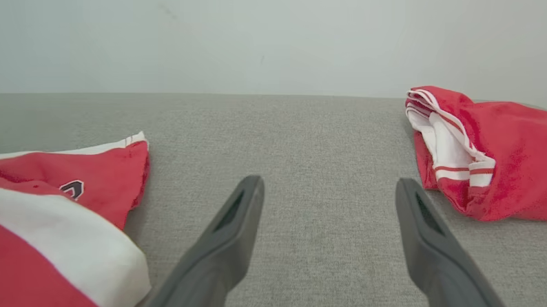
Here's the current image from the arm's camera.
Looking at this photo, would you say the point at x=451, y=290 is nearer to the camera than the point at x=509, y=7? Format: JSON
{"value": true}
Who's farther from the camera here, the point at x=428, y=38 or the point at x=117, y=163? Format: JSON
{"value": "point at x=428, y=38"}
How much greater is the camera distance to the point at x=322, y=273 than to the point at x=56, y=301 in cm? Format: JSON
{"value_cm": 4.2}
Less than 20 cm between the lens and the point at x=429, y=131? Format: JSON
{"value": false}
